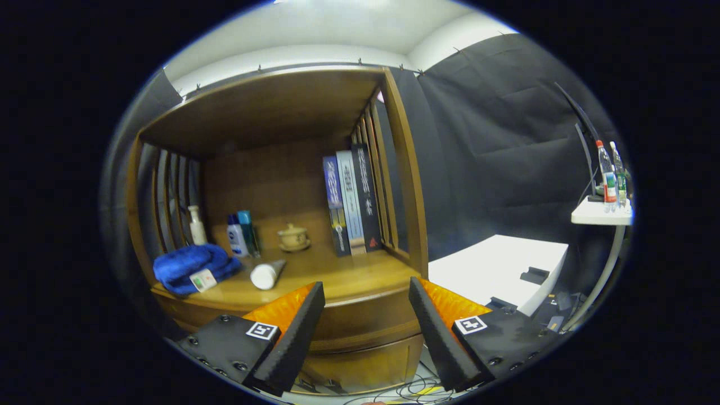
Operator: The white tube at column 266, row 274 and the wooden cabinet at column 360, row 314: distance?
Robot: roughly 160 millimeters
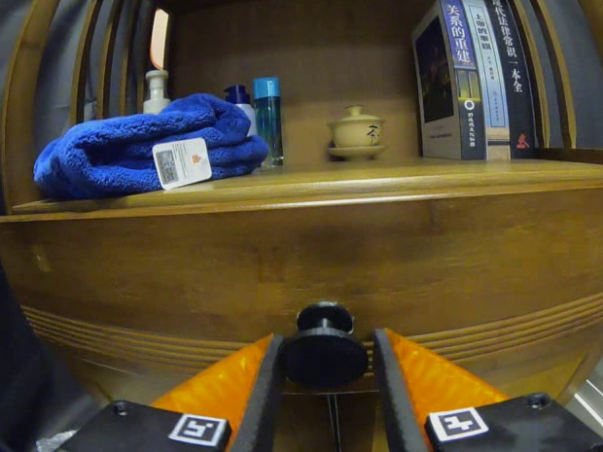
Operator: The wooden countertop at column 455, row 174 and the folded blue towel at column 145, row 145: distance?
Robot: roughly 206 millimeters
